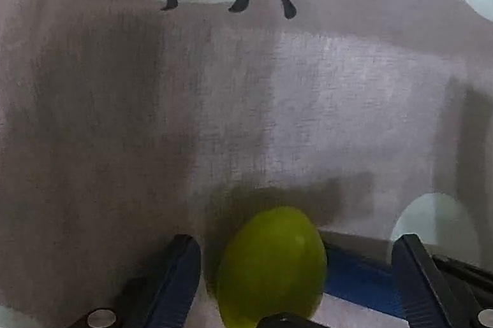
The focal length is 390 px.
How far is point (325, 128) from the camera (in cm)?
15.2
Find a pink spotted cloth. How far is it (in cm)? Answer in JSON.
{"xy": [7, 125], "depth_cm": 9.3}
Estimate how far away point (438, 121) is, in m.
0.18
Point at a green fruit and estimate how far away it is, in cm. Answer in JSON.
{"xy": [273, 263], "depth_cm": 11.0}
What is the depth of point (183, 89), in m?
0.12
